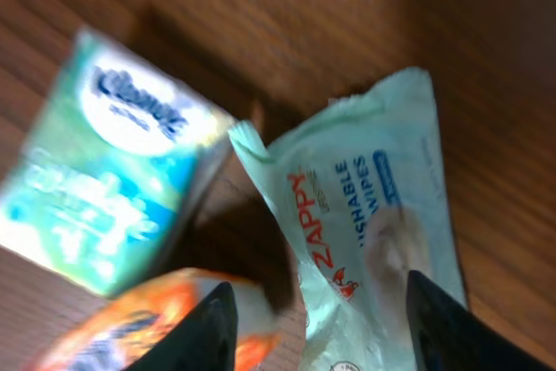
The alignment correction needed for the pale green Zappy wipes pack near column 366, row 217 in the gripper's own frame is 1.7 centimetres right and 2.0 centimetres up.
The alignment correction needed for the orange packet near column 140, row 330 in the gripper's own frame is 4.7 centimetres left and 0.4 centimetres down.
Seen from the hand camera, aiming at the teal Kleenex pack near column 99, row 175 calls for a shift up.
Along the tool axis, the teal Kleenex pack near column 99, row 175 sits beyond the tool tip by 1.7 centimetres.
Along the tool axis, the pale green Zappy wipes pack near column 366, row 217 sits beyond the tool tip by 1.6 centimetres.
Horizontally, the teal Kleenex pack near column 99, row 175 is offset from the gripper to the left.
